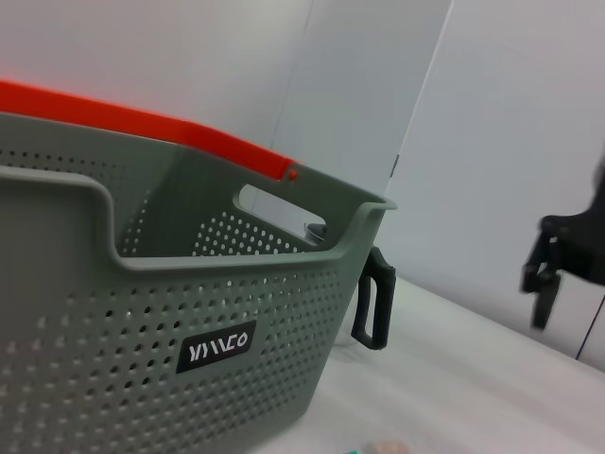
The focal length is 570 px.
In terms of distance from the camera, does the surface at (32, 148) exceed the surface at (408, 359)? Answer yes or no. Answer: no
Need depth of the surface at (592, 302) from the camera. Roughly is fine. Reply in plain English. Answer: The distance from the camera to the surface at (592, 302) comes out to 89 centimeters.
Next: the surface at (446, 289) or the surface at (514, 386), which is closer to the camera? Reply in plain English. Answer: Checking the surface at (446, 289) against the surface at (514, 386), the one with less depth is the surface at (514, 386).
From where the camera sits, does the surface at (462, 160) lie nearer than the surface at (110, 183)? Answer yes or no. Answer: no
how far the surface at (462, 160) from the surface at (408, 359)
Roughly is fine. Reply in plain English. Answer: The straight-line distance between the surface at (462, 160) and the surface at (408, 359) is 44 centimeters.
